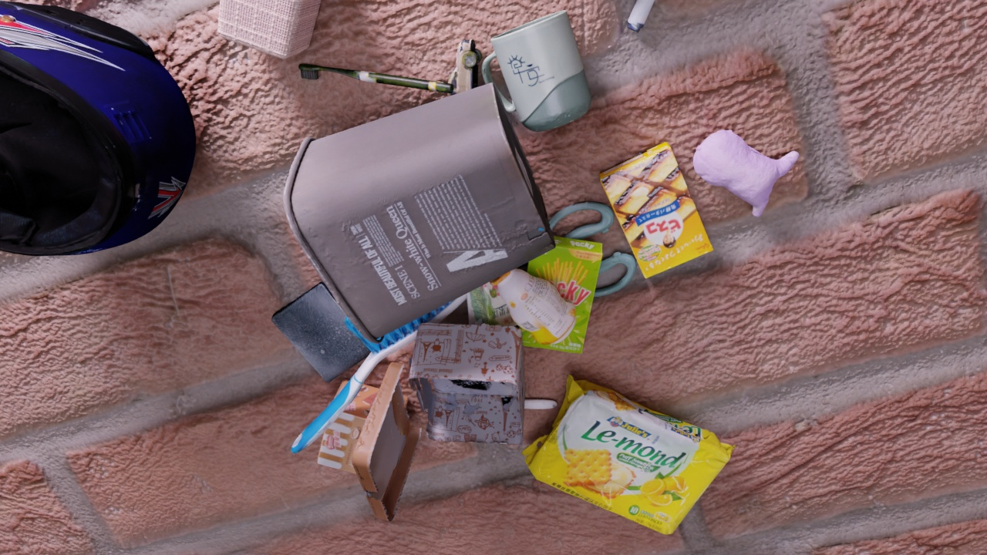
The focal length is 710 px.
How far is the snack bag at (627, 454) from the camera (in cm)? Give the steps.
Opposite edges: (553, 423), (707, 488)
True span ≈ 22.5 cm
Apparent span = √((707 − 553)² + (488 − 423)²) = 167 px
Depth = focal length × true span / apparent span = 710 × 22.5 / 167 = 95.7 cm
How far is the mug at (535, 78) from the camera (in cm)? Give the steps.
Opposite edges: (519, 26), (551, 129)
True span ≈ 11.6 cm
Apparent span = √((551 − 519)² + (129 − 26)²) = 108 px
Depth = focal length × true span / apparent span = 710 × 11.6 / 108 = 76.3 cm
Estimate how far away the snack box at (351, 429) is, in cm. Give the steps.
Opposite edges: (366, 385), (340, 470)
True span ≈ 12.0 cm
Apparent span = √((366 − 340)² + (470 − 385)²) = 89 px
Depth = focal length × true span / apparent span = 710 × 12.0 / 89 = 95.7 cm
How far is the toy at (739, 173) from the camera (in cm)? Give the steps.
Opposite edges: (695, 148), (769, 197)
True span ≈ 10.0 cm
Apparent span = √((769 − 695)² + (197 − 148)²) = 89 px
Depth = focal length × true span / apparent span = 710 × 10.0 / 89 = 79.8 cm
